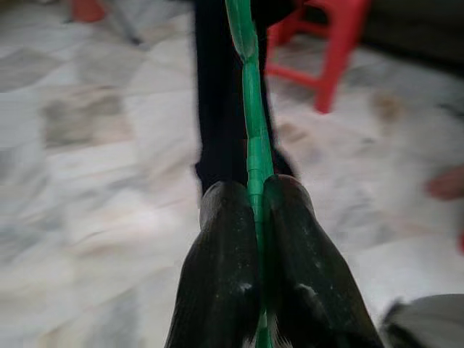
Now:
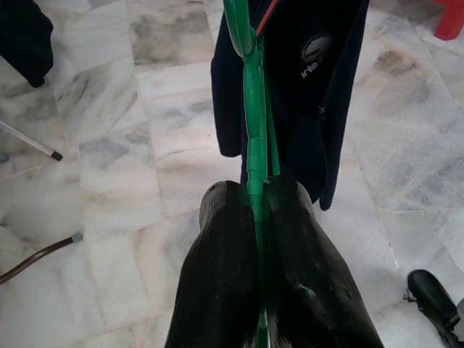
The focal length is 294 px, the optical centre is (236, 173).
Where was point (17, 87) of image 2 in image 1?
out of view
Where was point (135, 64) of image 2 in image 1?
[45, 147]
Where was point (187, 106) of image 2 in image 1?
[105, 185]
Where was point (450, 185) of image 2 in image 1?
[349, 231]
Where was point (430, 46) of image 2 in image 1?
[313, 119]
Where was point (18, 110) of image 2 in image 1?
out of view
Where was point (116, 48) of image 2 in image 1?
[23, 132]
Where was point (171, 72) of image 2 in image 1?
[86, 153]
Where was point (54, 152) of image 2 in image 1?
out of view
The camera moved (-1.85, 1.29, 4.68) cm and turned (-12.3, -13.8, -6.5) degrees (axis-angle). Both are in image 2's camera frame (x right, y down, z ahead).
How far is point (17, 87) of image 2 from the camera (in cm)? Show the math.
Same point in image 1: out of view, so can't triangulate
Depth by eye ≈ 113.9 cm
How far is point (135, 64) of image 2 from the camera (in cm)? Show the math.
Same point in image 1: (45, 147)
Lens distortion: small
Corrected for the turn = (45, 147) rotated by (12.3, 13.8, 6.5) degrees = (134, 71)
Disparity in y = 71 - 64 = 7 px, too small to triangulate
Depth by eye ≈ 107.2 cm
